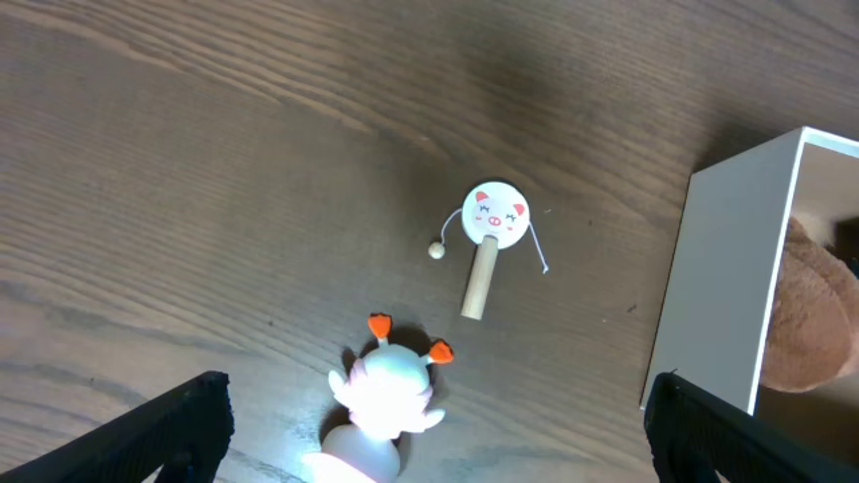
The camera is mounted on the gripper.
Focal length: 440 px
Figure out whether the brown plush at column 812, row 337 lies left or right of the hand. Pretty sure it's right.
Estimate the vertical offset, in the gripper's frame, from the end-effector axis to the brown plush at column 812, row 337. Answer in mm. Move the gripper 91 mm down.
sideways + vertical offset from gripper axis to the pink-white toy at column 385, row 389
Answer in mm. Move 29 mm left and 128 mm down.
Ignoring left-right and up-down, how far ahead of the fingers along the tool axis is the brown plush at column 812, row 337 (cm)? Close to 13.4 cm.
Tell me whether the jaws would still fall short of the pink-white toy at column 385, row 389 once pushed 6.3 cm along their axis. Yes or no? Yes.
